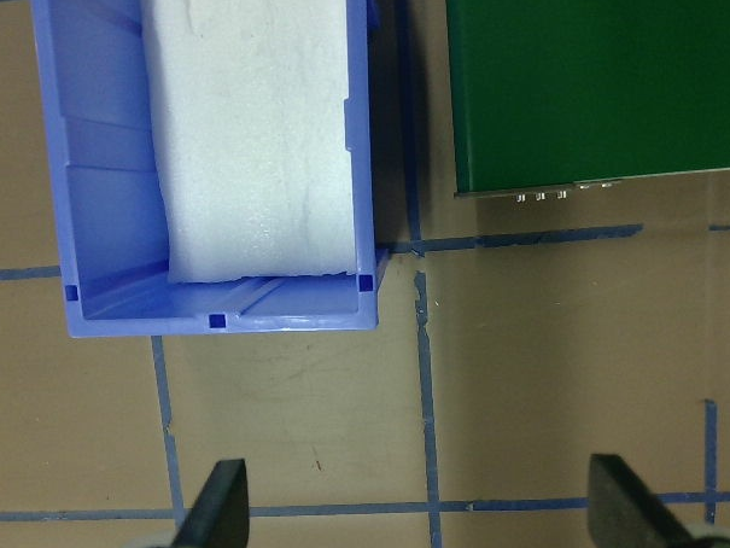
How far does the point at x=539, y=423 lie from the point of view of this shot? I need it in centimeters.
48.8

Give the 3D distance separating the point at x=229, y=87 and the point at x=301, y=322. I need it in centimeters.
20.8

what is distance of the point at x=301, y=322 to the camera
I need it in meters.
0.346

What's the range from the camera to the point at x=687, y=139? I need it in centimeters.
37.6

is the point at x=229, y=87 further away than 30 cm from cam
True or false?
true

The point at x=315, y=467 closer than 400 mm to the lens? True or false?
false

